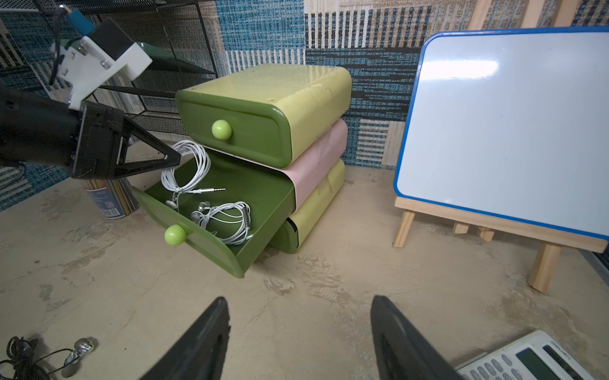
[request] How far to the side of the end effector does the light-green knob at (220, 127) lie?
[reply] Laterally, the light-green knob at (220, 127) lies away from the gripper tips by 0.104 m to the left.
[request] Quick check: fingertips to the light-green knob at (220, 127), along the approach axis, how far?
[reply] The remaining forward travel before the fingers are even with the light-green knob at (220, 127) is 0.210 m.
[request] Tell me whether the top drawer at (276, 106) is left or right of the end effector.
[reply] The side of the gripper that the top drawer at (276, 106) is on is the left.
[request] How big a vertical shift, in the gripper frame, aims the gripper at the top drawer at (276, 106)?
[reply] In the wrist view, the vertical jog that puts the tool tip in line with the top drawer at (276, 106) is 0.059 m up.
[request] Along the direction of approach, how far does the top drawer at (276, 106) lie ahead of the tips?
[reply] The fingertips would draw even with the top drawer at (276, 106) after a forward move of 0.179 m.
